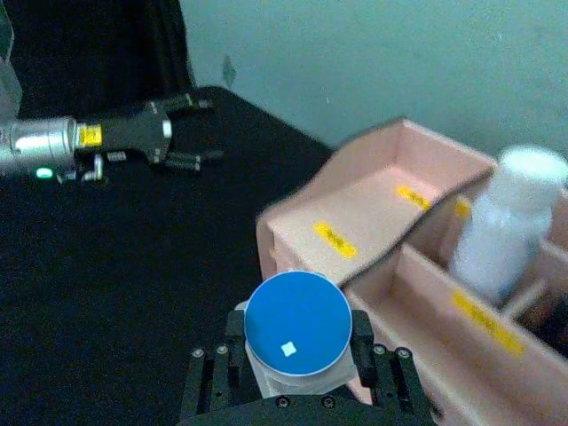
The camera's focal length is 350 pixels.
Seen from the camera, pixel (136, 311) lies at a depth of 35.8 cm.
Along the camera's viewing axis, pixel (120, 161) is 37.6 cm out.
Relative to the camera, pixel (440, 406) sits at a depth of 20.6 cm.
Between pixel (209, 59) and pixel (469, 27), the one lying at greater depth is pixel (209, 59).
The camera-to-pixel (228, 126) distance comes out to 68.7 cm.
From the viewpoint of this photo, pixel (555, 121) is 32.3 cm away.
